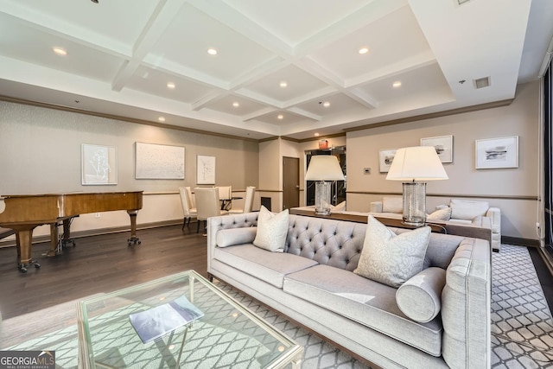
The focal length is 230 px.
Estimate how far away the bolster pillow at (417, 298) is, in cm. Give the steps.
Endpoints: (426, 268), (426, 323)
True span ≈ 26.3 cm
Apparent span = 323 − 268 = 55 px
Depth = focal length × true span ÷ apparent span = 230 × 26.3 ÷ 55 = 110.0 cm
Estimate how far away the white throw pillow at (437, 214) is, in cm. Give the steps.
Endpoints: (426, 216), (450, 216)
True span ≈ 26.8 cm
Apparent span = 450 − 426 = 24 px
Depth = focal length × true span ÷ apparent span = 230 × 26.8 ÷ 24 = 256.8 cm
